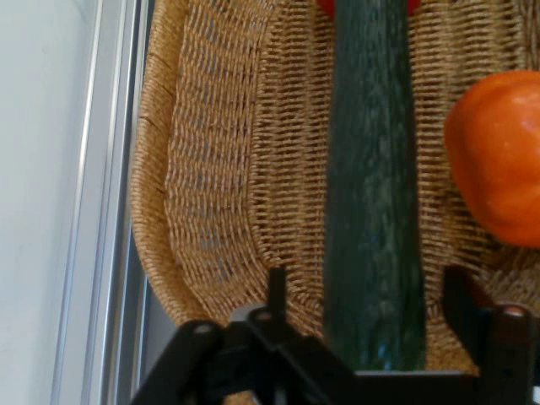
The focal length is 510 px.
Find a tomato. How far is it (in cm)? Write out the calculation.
Pixel: (502, 161)
Edge pixels: (492, 75), (492, 234)
Apparent span = 234 − 75 = 159 px
Real span ≈ 7.5 cm
Depth = focal length × real span ÷ apparent span = 510 × 7.5 ÷ 159 = 24.1 cm
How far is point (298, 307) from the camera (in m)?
0.330
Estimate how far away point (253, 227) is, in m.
0.352
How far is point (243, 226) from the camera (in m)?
0.353
